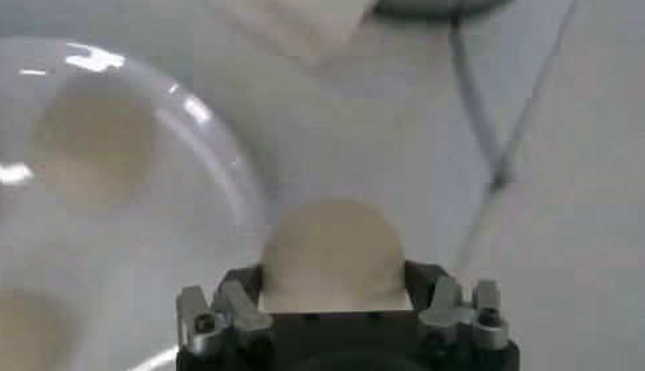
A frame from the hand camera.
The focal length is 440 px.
Between pixel (437, 198) and pixel (15, 7), the lens is nearest to pixel (15, 7).
The straight-line distance between pixel (23, 269) and pixel (15, 7) is 19.4 cm.
The depth of pixel (311, 11) is 20.4 cm.
Pixel (23, 269) is at a depth of 32.6 cm.
Of pixel (49, 92) and pixel (525, 272), the one farther from the camera is pixel (525, 272).
Looking through the camera, pixel (114, 329) is about 35.1 cm away.
